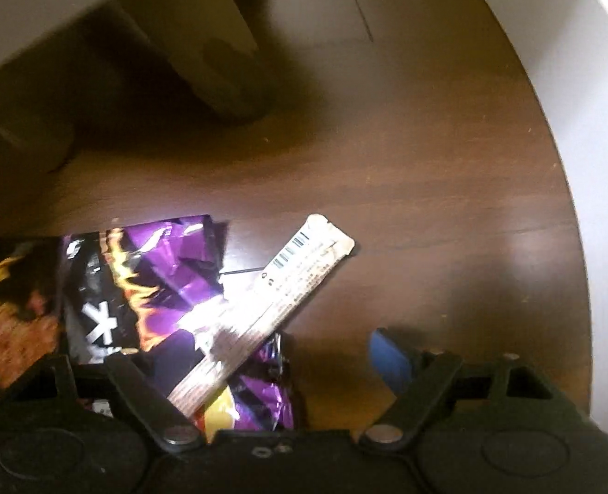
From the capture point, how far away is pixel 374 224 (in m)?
0.183

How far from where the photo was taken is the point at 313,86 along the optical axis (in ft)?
0.649

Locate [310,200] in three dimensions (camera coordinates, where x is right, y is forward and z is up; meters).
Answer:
(0.004, 0.189, 0.026)

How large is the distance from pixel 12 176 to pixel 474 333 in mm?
382

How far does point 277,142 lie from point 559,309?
0.659 ft

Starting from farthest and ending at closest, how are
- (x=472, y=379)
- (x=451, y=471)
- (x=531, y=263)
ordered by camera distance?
(x=531, y=263), (x=472, y=379), (x=451, y=471)

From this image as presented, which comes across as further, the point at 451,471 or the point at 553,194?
the point at 553,194

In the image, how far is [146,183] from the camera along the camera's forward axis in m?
0.200

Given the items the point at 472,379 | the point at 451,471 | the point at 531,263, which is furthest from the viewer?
the point at 531,263

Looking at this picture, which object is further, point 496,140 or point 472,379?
point 496,140

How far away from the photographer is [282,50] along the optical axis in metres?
0.202

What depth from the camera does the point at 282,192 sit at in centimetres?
19.1

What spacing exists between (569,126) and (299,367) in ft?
0.736

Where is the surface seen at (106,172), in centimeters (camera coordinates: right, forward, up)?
(-13.7, 20.5, 5.3)

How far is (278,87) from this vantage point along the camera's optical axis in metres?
0.196

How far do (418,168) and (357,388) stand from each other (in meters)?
0.127

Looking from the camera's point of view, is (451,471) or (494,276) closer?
(451,471)

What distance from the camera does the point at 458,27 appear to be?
192 millimetres

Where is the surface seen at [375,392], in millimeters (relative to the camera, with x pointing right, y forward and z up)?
(39, 168, -78)

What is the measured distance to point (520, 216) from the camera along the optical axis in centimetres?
17.4

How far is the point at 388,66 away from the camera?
0.640 ft

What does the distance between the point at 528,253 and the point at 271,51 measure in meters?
0.207

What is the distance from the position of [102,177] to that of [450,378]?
0.771ft
